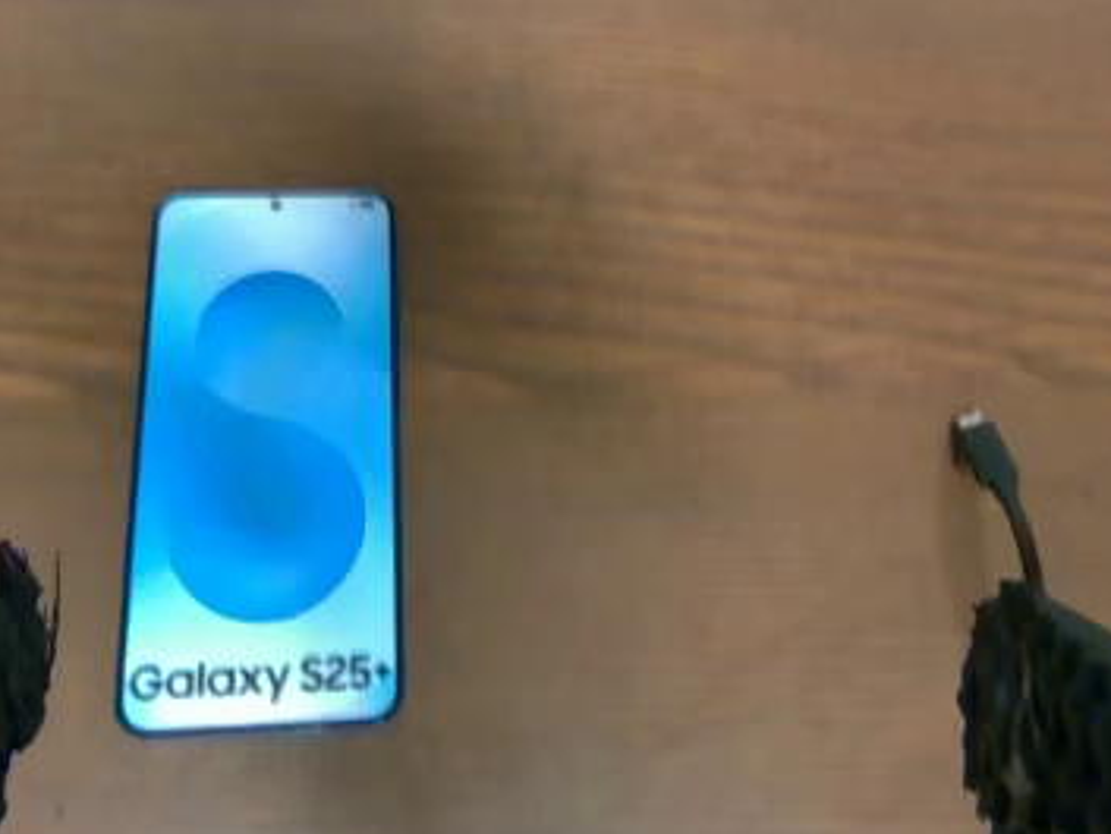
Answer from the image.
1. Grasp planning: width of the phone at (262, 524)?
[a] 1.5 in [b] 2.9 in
[b]
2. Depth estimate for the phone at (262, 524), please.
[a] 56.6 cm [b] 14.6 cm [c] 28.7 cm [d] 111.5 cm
[c]
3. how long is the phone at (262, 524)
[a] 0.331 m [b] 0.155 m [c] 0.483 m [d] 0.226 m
[b]
